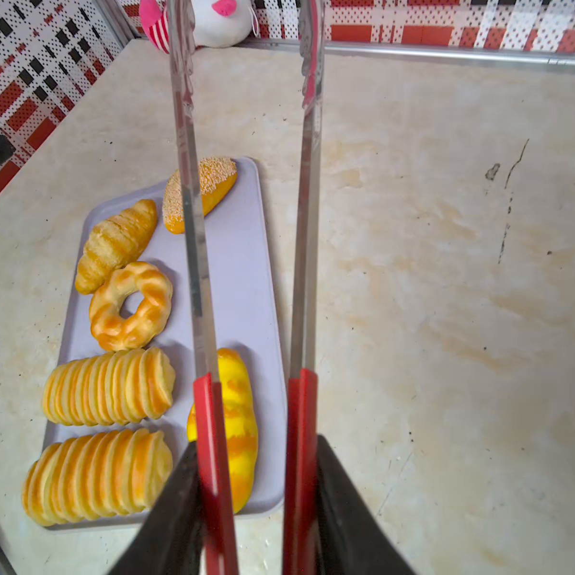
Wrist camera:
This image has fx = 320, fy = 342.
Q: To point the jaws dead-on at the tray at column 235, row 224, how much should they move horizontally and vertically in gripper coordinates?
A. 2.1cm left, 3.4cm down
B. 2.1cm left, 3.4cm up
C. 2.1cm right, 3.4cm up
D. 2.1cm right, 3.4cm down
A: A
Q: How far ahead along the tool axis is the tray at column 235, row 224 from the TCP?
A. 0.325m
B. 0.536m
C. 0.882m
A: A
